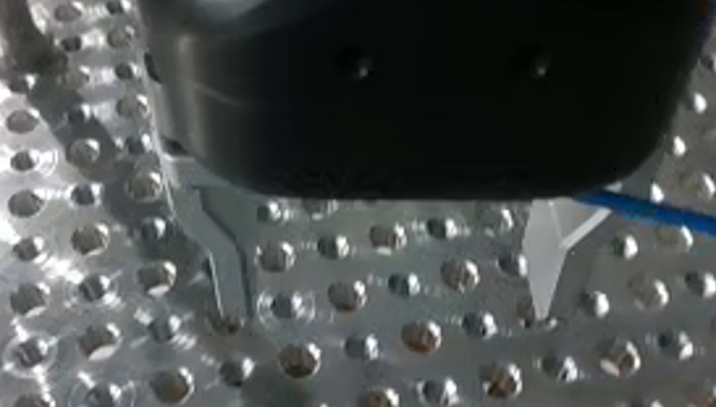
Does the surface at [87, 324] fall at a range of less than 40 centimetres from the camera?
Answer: Yes.
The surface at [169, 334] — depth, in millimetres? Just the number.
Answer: 180
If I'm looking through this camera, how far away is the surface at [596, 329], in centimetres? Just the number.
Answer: 18.5
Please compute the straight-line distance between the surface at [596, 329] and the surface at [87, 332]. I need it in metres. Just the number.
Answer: 0.116
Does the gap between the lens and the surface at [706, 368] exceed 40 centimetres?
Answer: No.
